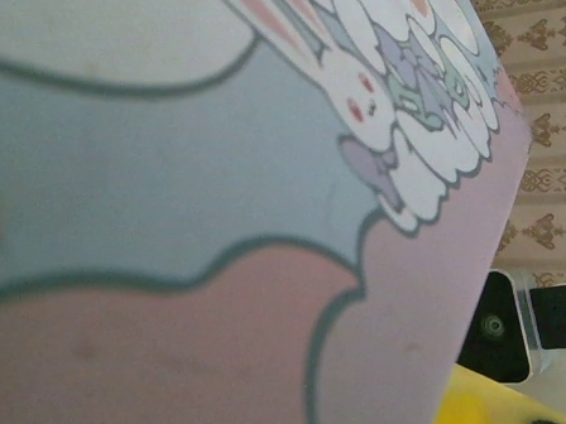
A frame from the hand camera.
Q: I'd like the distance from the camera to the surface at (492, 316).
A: 18.1cm from the camera.
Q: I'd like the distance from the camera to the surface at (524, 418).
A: 6.2cm from the camera.
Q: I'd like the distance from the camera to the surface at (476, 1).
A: 71.2cm from the camera.
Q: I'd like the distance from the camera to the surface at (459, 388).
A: 7.0cm from the camera.
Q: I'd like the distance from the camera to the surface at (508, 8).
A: 68.6cm from the camera.
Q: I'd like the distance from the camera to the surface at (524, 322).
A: 17.2cm from the camera.
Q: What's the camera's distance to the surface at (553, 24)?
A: Around 64.8cm.
